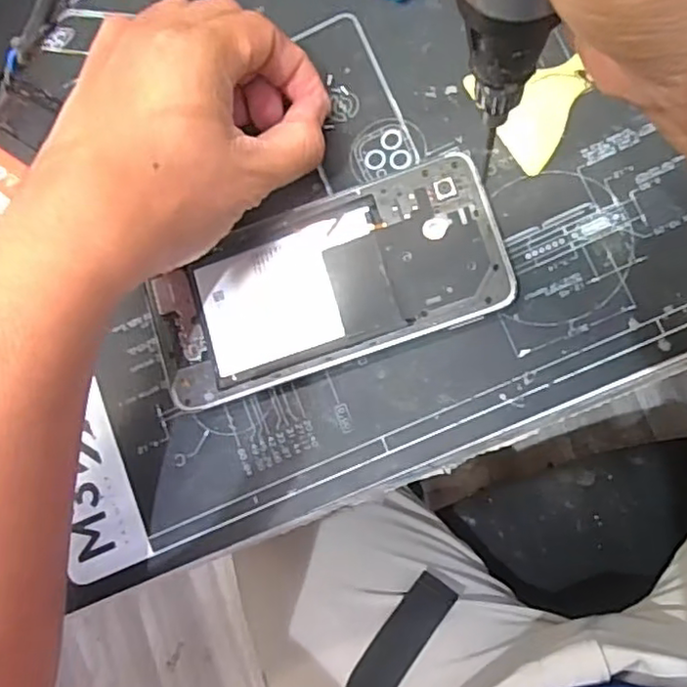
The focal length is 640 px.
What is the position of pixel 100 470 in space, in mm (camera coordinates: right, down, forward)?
(-114, 61, 314)

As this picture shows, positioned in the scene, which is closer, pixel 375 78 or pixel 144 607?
pixel 375 78

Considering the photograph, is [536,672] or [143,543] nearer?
[143,543]

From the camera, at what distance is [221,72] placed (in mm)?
260

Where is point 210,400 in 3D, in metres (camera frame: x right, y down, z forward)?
(-0.060, 0.027, 0.300)

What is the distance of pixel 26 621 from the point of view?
239 millimetres

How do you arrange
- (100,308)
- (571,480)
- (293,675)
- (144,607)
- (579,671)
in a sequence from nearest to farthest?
(100,308)
(579,671)
(293,675)
(571,480)
(144,607)

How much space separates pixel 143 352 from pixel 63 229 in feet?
0.295

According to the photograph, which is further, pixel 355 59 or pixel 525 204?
pixel 355 59

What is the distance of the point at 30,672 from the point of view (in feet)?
0.797

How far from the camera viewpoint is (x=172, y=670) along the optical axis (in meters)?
1.095

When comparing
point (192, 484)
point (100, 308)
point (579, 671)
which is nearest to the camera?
point (100, 308)

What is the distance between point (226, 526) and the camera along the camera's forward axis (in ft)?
0.968

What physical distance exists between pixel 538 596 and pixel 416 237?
350 mm

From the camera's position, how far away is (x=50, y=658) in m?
0.258

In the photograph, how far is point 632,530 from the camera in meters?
0.502

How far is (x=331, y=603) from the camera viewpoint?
1.502ft

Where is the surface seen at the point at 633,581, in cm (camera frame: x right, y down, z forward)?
(23.5, 19.3, 48.6)

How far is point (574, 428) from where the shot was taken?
1.001 metres

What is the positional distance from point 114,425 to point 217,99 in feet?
0.517

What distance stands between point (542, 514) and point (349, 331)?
1.077ft

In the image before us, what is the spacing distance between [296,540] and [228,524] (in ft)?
0.683

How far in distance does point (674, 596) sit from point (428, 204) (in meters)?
0.336
